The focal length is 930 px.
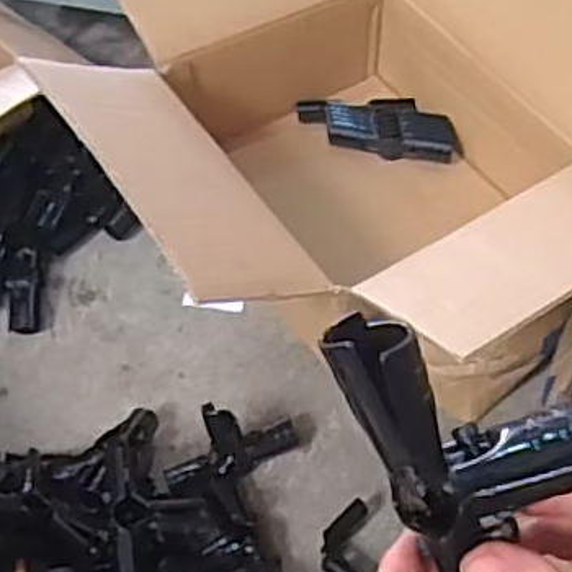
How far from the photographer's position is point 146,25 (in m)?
0.869

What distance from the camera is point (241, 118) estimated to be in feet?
3.170

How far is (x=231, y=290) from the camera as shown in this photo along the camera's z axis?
26.01 inches

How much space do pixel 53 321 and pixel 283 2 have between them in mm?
421

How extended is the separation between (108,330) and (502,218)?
470 mm

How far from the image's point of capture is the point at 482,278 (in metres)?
0.687

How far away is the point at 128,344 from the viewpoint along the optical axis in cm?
102.3

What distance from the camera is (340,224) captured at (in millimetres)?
906

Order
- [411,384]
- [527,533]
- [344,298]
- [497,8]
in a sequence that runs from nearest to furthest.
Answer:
[411,384] → [527,533] → [344,298] → [497,8]

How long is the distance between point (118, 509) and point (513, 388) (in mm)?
395

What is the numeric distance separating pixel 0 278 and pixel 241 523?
1.329 feet

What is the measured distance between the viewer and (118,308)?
1.053 m

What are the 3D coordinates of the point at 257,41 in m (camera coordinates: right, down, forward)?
(-0.028, -0.243, 0.931)

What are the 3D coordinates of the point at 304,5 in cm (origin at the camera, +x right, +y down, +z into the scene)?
(2.0, -28.2, 93.8)

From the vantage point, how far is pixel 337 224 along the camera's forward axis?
905 millimetres

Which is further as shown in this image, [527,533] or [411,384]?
[527,533]

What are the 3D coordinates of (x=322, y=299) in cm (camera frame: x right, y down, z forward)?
(3.0, 1.1, 75.0)

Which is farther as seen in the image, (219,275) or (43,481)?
(43,481)

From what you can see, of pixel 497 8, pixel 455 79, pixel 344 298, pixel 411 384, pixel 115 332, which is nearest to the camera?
pixel 411 384

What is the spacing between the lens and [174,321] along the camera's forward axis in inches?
41.00

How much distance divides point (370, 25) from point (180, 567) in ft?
1.910

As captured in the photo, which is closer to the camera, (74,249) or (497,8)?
(497,8)

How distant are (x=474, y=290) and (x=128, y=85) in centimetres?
34.0
